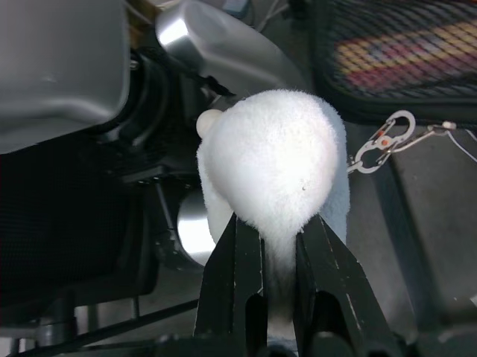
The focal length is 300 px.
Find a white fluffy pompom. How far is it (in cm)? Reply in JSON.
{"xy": [272, 159], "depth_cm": 7.3}
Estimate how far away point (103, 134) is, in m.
0.205
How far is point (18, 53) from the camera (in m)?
0.116
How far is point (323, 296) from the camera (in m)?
0.063
